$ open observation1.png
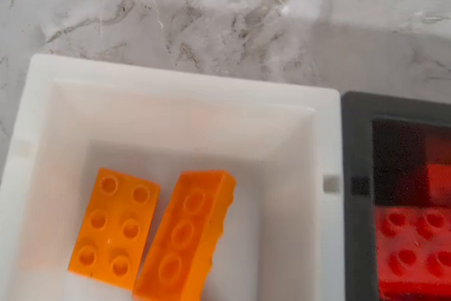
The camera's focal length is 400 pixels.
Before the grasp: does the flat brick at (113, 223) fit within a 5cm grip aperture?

yes

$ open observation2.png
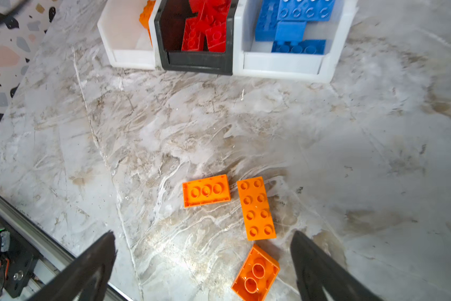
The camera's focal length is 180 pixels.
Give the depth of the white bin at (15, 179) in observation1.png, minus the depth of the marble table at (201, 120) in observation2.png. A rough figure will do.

-15cm

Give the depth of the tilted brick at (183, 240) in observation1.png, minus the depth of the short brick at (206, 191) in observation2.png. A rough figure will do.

-6cm

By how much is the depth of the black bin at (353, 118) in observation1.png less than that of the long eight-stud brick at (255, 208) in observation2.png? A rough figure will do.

6cm

